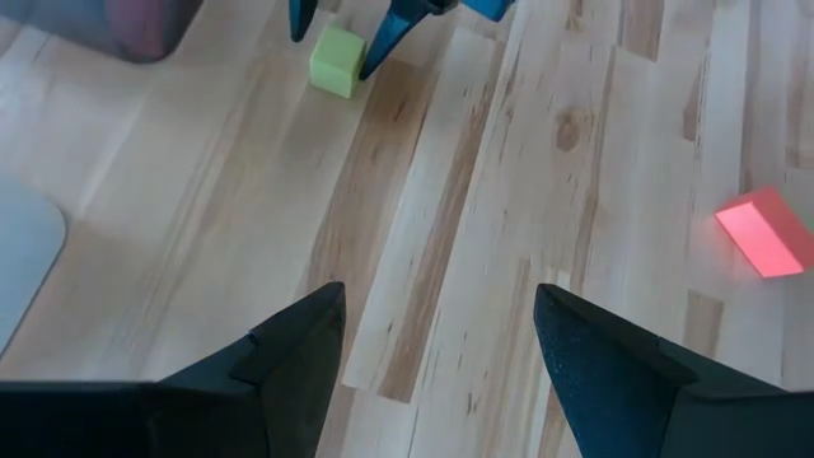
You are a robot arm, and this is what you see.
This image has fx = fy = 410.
[request] In the photo, does the red block at <772, 237> lie right or left of the green block at <337, 56>?
[reply] Right.
[request] Looking at the frame, which way is the red block at <772, 237> from the green block at <337, 56>, up or down?
[reply] Down.
[request] Looking at this image, if the gripper moves 3.6 inches forward, will the fingertips travel beyond the green block at <337, 56>? (yes/no)
[reply] No.
